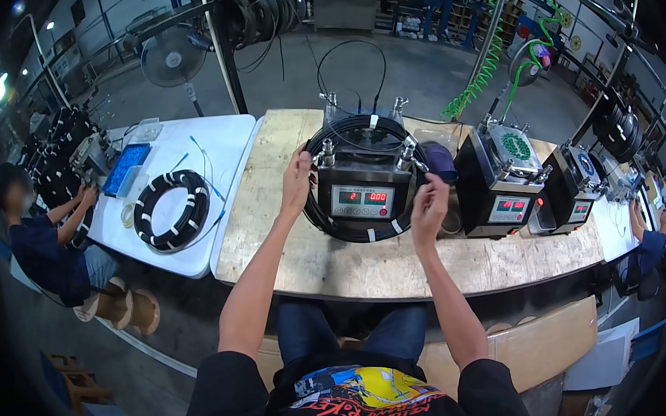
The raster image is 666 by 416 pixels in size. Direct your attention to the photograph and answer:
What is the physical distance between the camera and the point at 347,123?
0.465 metres

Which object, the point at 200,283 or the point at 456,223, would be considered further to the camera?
the point at 200,283

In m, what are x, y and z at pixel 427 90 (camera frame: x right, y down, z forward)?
(1.098, -1.338, 2.315)

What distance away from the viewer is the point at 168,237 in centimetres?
62.7

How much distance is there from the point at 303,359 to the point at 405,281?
0.352 meters

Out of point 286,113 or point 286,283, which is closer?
point 286,283

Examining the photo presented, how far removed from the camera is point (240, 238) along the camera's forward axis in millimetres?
681

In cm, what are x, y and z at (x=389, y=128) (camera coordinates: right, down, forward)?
(11.8, -16.4, 46.3)

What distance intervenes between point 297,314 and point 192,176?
1.987 ft

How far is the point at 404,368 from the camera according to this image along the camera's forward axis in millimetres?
472

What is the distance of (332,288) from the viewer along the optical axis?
62.1 centimetres

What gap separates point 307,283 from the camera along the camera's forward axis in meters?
0.620

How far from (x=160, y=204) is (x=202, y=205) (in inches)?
10.06

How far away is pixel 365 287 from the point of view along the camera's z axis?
2.030ft

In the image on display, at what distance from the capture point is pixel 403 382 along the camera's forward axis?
0.360 m

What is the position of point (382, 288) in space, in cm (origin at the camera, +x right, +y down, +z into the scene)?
(13.5, 22.5, 61.4)

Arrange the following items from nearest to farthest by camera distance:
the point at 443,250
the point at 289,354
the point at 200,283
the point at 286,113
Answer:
the point at 289,354
the point at 443,250
the point at 286,113
the point at 200,283

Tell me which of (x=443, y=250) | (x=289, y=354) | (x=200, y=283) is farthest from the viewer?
(x=200, y=283)

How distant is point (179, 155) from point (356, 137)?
0.843m

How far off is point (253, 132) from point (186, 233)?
0.502m

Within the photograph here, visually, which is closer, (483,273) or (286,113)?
(483,273)

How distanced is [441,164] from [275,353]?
0.798m

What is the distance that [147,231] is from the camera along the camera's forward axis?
0.695m
